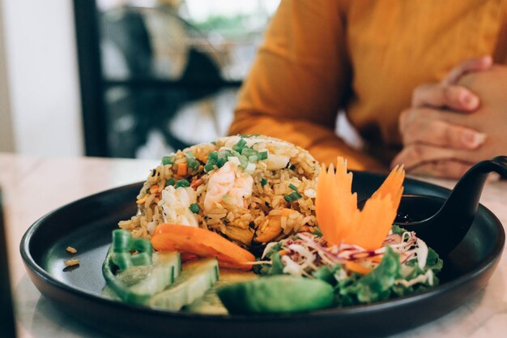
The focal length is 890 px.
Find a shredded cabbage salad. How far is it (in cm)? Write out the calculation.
Position in the image: (356, 264)
Endpoints: (261, 259), (440, 269)
Size in pixels = √((440 − 261)² + (269 − 259)²) = 179 px
True size ≈ 9.4 cm
Depth = focal length × true size / size in pixels = 890 × 9.4 / 179 = 46.7 cm
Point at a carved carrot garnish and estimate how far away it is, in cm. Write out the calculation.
Position in the image: (347, 211)
Endpoints: (316, 203), (395, 212)
Size in pixels = √((395 − 316)² + (212 − 203)²) = 80 px
True size ≈ 4.3 cm
Depth = focal length × true size / size in pixels = 890 × 4.3 / 80 = 47.8 cm
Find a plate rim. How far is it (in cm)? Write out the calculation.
Position in the image: (262, 318)
Endpoints: (23, 261), (497, 261)
Size in pixels = 497 − 23 = 474 px
True size ≈ 23.2 cm
Depth = focal length × true size / size in pixels = 890 × 23.2 / 474 = 43.6 cm
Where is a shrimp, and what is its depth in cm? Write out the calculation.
Position in the image: (227, 187)
Endpoints: (204, 204), (249, 174)
Size in pixels = √((249 − 204)² + (204 − 174)²) = 54 px
True size ≈ 3.2 cm
Depth = focal length × true size / size in pixels = 890 × 3.2 / 54 = 52.7 cm
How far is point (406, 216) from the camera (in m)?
0.564
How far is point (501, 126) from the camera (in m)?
0.734
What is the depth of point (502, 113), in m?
0.734
